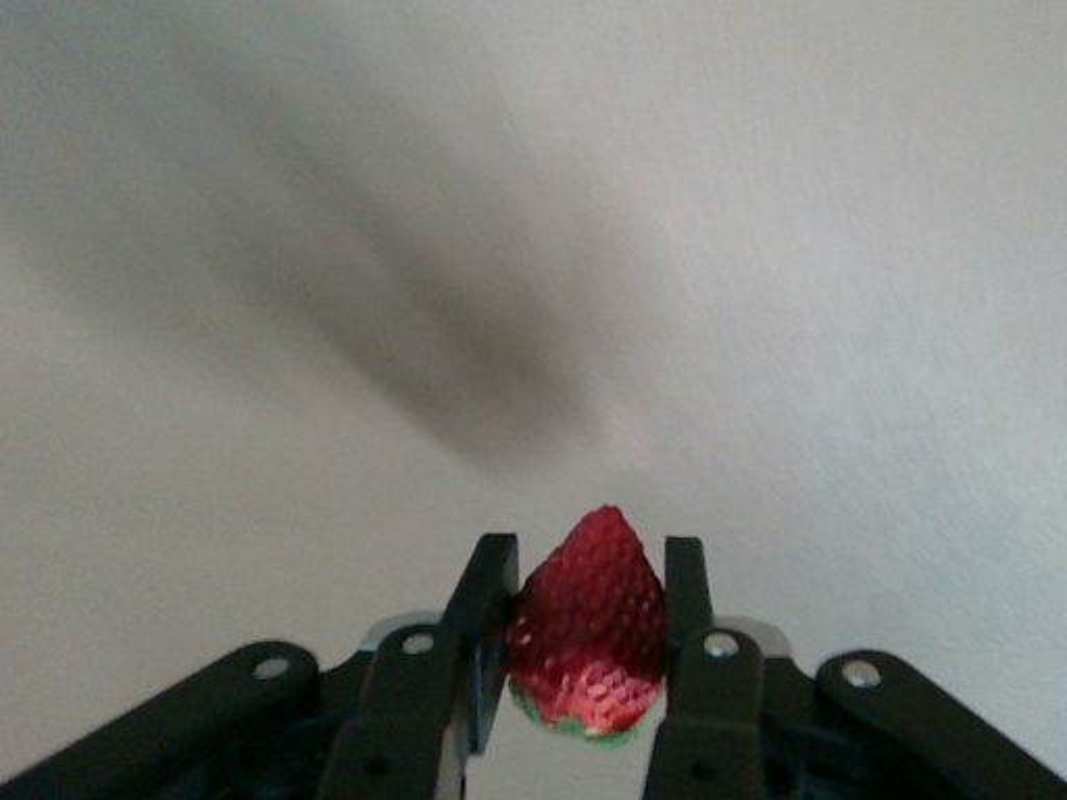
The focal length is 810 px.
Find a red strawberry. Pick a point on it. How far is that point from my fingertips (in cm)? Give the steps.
Where the fingertips would meet: pixel (589, 614), depth ≈ 16.4 cm
Red strawberry: pixel (588, 611), depth ≈ 13.7 cm
Ahead = object depth − fingertip depth = 13.7 − 16.4 = -2.7 cm
Right of the fingertips ≈ 0.2 cm
Down from the fingertips ≈ -1.1 cm
Distance = √(ahead² + right² + down²) = √((-2.7)² + 0.2² + (-1.1)²) = 2.9 cm
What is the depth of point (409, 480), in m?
0.21
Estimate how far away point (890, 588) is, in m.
0.23
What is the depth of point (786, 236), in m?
0.20
